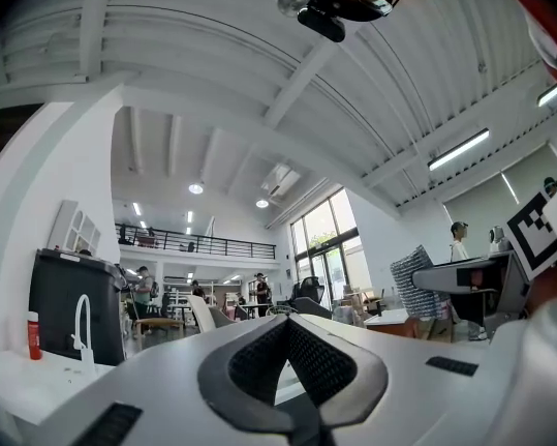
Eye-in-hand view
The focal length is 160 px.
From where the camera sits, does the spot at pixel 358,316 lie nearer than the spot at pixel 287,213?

yes

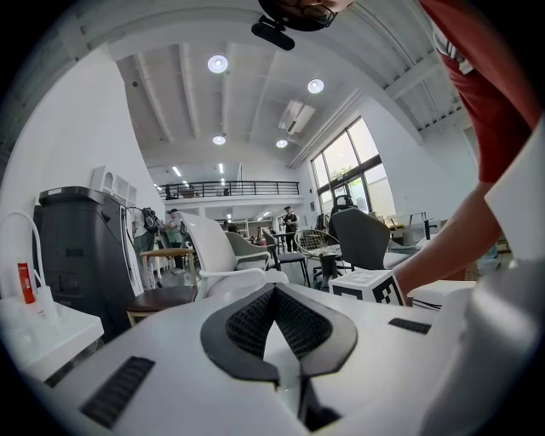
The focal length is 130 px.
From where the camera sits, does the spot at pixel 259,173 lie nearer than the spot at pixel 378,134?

no

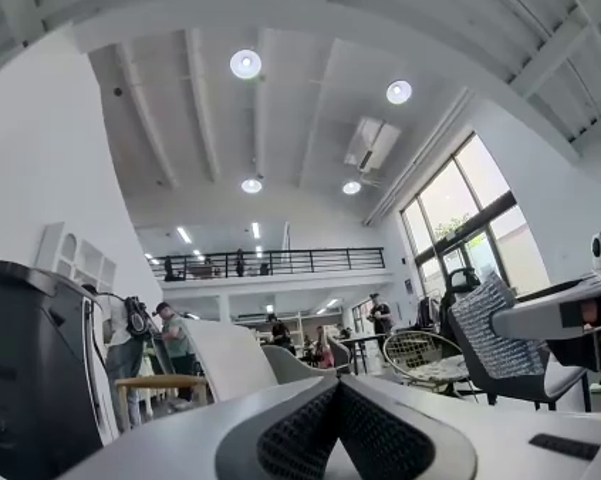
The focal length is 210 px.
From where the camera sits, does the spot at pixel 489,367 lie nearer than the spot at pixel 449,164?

yes

